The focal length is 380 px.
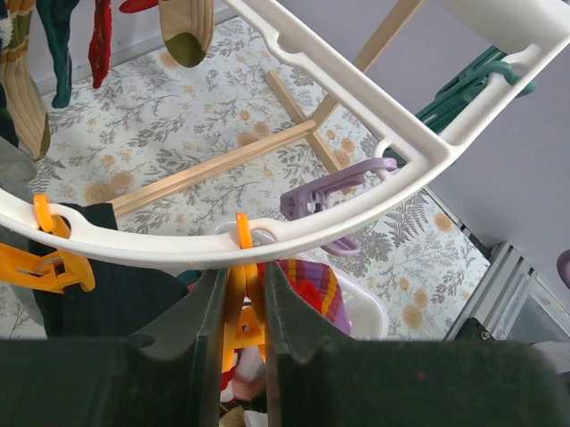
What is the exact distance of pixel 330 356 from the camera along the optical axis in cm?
3.7

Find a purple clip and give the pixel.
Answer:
(322, 190)

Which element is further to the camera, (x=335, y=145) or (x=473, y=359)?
(x=335, y=145)

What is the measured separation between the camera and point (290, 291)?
109mm

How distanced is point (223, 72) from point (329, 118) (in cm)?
22.3

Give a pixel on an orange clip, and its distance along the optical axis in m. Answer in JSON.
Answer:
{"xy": [245, 325], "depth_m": 0.134}

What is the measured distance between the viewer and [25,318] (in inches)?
16.66

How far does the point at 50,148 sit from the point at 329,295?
0.431 meters

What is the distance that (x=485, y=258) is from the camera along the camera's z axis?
79.0 centimetres

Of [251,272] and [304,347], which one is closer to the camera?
[304,347]

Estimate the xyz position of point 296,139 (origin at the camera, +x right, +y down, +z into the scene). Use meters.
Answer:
(0.018, -0.133, 0.691)

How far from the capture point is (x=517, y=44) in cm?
16.0

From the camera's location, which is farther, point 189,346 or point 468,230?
point 468,230

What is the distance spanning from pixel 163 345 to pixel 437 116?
13.4 centimetres

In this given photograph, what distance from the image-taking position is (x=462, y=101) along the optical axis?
0.151 metres

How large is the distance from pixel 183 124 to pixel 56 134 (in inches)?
7.53

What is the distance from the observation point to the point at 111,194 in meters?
0.523

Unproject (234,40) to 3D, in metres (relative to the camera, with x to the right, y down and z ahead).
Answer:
(-0.099, -0.337, 0.740)

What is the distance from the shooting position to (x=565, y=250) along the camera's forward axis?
0.750 metres
